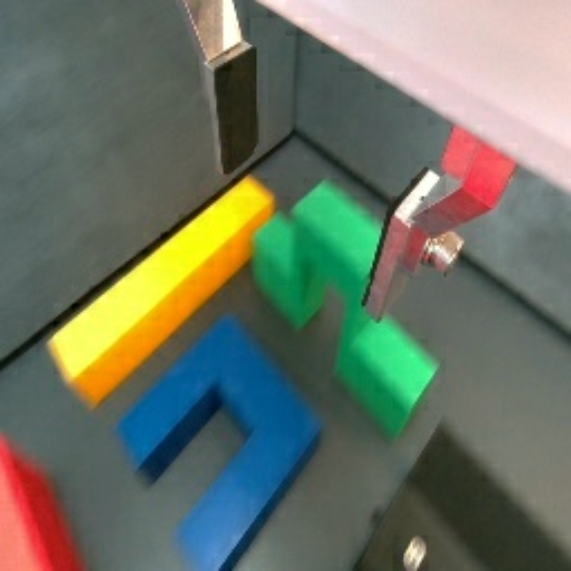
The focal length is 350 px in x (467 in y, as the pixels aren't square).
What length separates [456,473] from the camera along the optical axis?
21.8 centimetres

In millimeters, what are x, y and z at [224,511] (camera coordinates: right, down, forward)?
(-33, 100, 207)

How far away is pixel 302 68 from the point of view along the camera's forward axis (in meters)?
0.43

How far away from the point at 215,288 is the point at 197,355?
0.242 ft

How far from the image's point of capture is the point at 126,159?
0.33 m

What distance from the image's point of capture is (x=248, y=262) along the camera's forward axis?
0.34 meters

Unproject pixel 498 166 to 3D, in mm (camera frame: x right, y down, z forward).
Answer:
(54, -22, 85)

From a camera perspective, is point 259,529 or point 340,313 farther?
point 340,313

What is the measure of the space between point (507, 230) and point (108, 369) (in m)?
0.35

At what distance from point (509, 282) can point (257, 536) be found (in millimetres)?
268

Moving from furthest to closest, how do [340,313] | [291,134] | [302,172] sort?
[291,134] → [302,172] → [340,313]

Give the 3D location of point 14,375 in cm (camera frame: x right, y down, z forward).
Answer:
(-21.9, 5.5, 28.6)

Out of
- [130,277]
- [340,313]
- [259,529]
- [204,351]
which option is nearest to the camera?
[259,529]

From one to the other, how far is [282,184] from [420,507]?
274mm

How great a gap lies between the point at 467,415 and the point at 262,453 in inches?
6.29

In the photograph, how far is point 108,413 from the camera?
0.27 meters

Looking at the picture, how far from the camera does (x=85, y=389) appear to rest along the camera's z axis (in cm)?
25.6

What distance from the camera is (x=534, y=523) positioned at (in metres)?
0.20

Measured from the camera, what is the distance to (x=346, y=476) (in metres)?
0.24

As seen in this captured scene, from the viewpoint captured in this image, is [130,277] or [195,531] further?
[130,277]

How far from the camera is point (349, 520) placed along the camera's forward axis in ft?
0.76

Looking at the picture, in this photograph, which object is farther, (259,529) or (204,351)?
(204,351)

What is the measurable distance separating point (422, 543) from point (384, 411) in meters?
0.06
